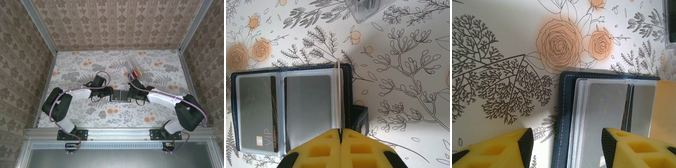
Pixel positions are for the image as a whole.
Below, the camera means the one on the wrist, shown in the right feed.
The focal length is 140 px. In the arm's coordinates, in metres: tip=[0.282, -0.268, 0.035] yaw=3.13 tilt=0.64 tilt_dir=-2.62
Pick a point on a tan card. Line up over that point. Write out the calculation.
Tan card: pixel (665, 112)
Where the gripper would land: (558, 127)
Offset right in the image ~ 0.147 m
Offset up in the image ~ -0.014 m, after correcting for the viewing angle (in raw pixels, the point is above the landing spot)
Image right, in the arm's axes = (cos(yaw), sin(yaw)) = (cos(3.13), sin(3.13)) = (-1.000, 0.012)
Image up, in the arm's axes = (-sin(yaw), cos(yaw)) = (-0.012, -1.000)
Move = offset right * image right + offset up * image up = 0.147 * (-1.000, 0.012) + (-0.014) * (-0.012, -1.000) = (-0.147, 0.016) m
Target = tip + move = (0.282, -0.268) + (-0.147, 0.016) = (0.135, -0.252) m
Distance to move = sqrt((-0.147)**2 + 0.016**2) = 0.148 m
Lined up before moving (within 0.02 m)? 0.148 >= 0.02, so no
